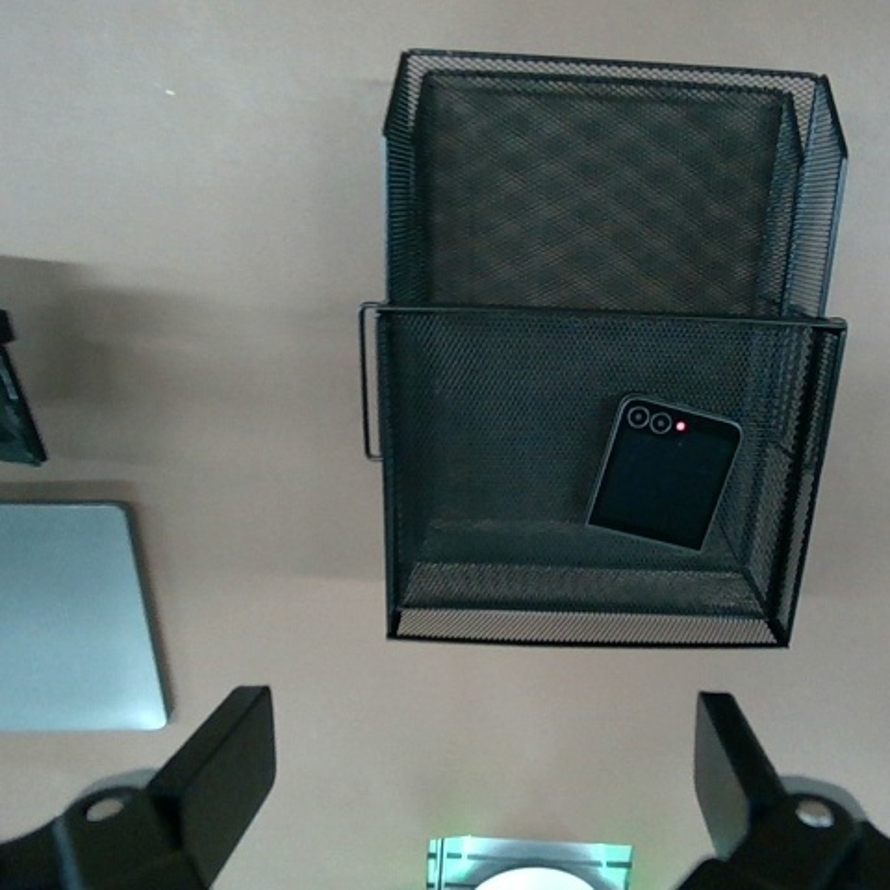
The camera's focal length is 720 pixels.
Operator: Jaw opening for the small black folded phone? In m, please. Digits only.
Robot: 0.071
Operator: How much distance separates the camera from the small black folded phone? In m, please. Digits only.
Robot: 0.411
